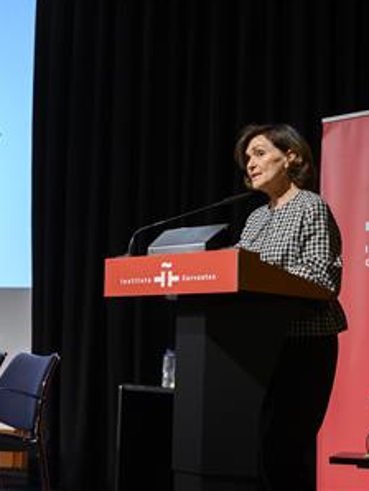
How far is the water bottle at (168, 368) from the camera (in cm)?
512.9
